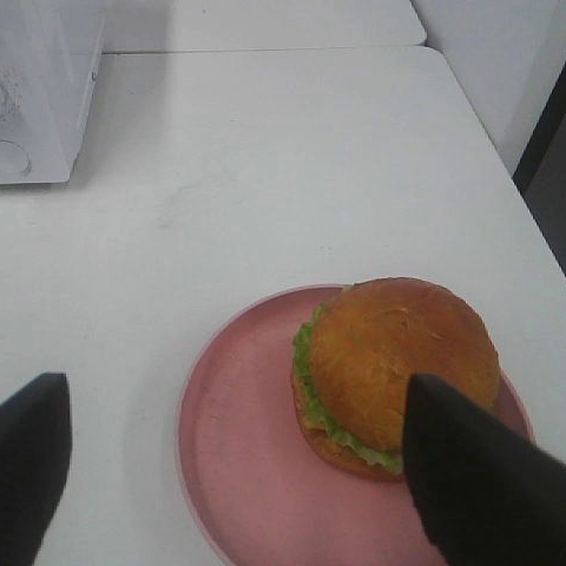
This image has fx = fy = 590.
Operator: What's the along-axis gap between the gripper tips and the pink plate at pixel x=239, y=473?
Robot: Roughly 18.3 cm
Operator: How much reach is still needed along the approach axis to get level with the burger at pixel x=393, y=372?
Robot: Roughly 15.0 cm
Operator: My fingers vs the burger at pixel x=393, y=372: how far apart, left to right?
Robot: 7.9 cm right
